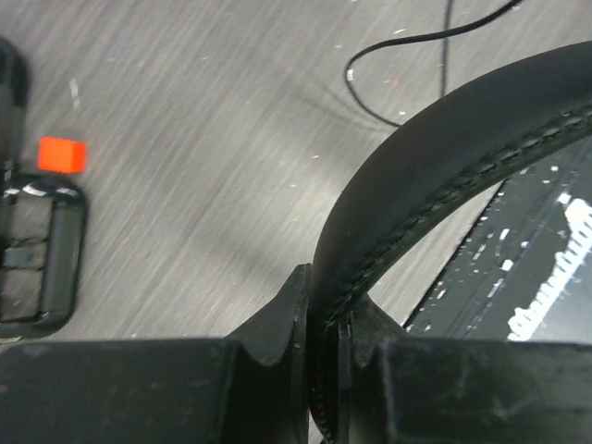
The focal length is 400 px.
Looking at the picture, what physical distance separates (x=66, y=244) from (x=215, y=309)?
5.46 inches

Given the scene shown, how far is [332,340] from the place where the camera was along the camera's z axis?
0.304 feet

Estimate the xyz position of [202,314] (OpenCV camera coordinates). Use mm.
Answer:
(-88, 88, 389)

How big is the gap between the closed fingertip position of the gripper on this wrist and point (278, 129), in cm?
25.1

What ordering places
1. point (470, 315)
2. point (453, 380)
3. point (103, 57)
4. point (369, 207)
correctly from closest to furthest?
point (453, 380) < point (369, 207) < point (103, 57) < point (470, 315)

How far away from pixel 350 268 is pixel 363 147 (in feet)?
1.036

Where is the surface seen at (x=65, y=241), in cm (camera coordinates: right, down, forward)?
(-19.2, 1.7, 34.9)

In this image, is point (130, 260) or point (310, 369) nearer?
point (310, 369)

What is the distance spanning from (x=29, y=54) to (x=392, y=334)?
0.398 m

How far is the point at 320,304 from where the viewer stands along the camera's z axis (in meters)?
0.091

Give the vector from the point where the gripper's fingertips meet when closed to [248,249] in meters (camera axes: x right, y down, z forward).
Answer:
(-0.055, 0.007, 0.237)

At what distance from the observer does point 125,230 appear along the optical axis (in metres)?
0.374

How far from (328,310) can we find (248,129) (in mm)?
307

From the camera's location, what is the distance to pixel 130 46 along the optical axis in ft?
1.174

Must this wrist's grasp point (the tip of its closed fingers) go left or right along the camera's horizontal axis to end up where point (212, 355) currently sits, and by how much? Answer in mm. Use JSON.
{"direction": "left", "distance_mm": 18}

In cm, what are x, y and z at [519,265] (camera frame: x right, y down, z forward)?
(24.0, 4.6, 40.9)

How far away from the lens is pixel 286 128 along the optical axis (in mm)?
377

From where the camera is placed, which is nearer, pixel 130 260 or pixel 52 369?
pixel 52 369

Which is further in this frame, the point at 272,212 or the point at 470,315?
the point at 470,315

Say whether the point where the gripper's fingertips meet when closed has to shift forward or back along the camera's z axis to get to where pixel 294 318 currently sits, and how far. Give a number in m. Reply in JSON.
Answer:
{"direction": "back", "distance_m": 0.056}

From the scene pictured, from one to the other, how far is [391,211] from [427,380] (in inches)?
1.96

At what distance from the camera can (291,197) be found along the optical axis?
0.384 meters

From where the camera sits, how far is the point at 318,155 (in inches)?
15.04

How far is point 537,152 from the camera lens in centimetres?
6.7

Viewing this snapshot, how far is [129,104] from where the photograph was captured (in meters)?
0.363

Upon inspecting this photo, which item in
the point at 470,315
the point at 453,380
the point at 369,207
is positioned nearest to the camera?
the point at 453,380

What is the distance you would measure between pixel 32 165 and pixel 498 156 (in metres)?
0.391
